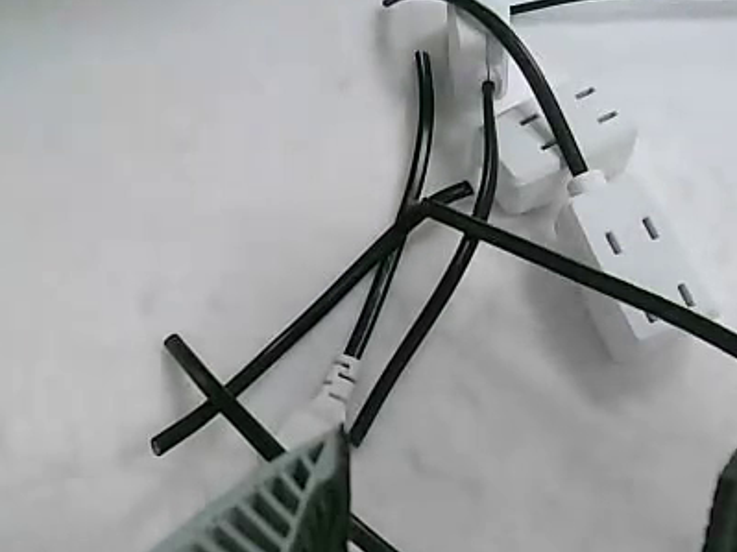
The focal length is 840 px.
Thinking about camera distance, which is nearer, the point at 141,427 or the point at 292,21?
the point at 141,427

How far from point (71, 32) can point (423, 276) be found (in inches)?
6.21

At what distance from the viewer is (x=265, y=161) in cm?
27.0

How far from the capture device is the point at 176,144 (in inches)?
10.87

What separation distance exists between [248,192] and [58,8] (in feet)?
0.38

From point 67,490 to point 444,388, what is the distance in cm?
10.7

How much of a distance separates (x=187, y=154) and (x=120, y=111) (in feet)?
0.09

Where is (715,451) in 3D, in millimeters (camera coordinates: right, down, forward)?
(94, 47, 225)

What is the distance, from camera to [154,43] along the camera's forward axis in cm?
29.5

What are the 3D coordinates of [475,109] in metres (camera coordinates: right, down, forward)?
(0.035, -0.055, 0.276)

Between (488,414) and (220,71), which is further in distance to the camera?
(220,71)

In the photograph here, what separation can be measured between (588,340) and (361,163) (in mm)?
89

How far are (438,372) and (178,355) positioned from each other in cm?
7.4

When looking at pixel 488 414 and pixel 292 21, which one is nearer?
pixel 488 414

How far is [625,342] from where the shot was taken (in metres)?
0.23

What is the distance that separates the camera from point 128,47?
0.29 metres

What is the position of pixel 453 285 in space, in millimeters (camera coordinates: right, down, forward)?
(25, 3, 248)

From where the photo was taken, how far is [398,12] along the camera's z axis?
299 mm

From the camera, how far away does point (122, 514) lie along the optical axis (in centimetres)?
22.5

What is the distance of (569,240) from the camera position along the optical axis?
24.3 cm

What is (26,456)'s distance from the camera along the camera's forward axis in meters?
0.23
